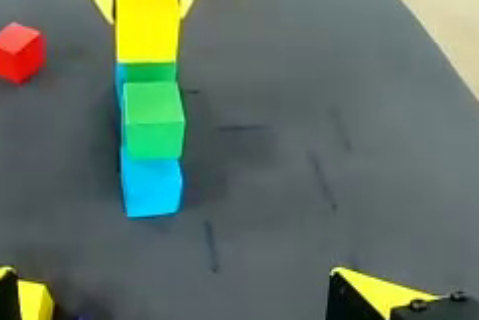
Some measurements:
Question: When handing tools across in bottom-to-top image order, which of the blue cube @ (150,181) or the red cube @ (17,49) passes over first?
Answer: The blue cube

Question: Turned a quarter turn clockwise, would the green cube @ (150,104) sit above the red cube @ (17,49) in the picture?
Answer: No

